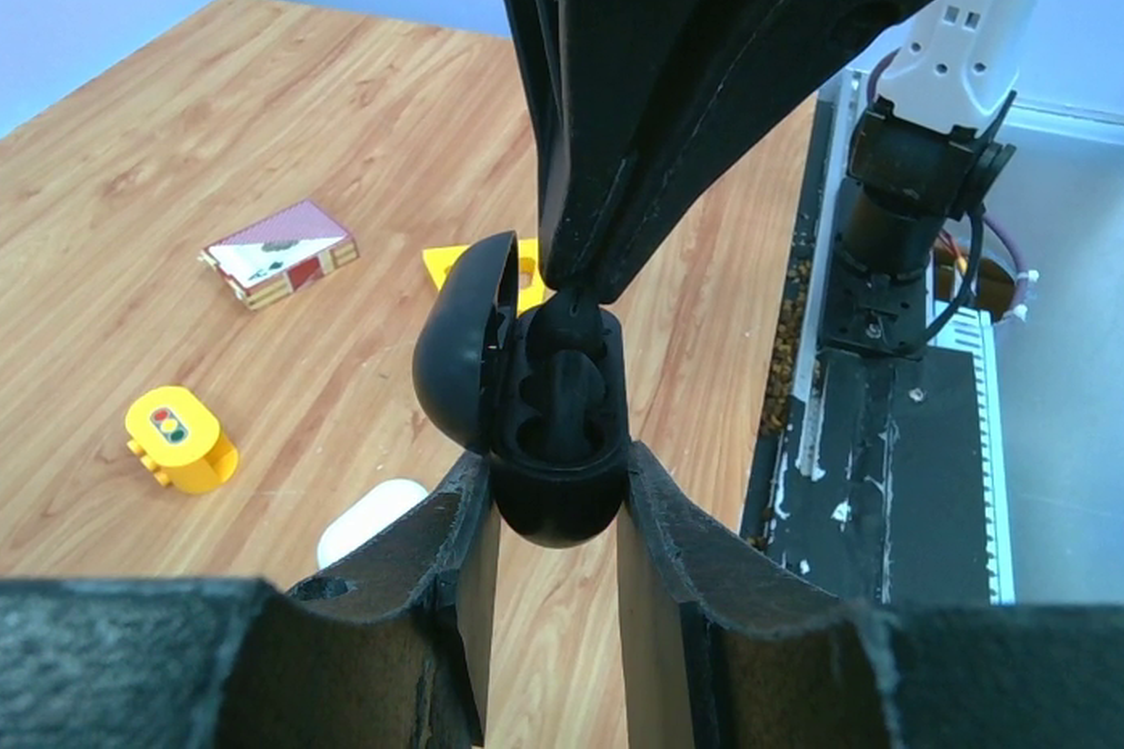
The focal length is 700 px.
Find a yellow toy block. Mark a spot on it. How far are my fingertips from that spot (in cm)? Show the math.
Where the fingertips would meet: pixel (561, 451), depth ≈ 14.9 cm
Yellow toy block: pixel (182, 450), depth ≈ 38.2 cm
Forward = object depth - fingertip depth = 38.2 - 14.9 = 23.3 cm
Right of the fingertips ≈ -21.1 cm
Down from the fingertips ≈ 2.7 cm
Distance = sqrt(forward^2 + right^2 + down^2) = sqrt(23.3^2 + (-21.1)^2 + 2.7^2) = 31.5 cm
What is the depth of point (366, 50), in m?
0.74
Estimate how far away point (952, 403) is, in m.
0.45
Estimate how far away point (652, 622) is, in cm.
9.3
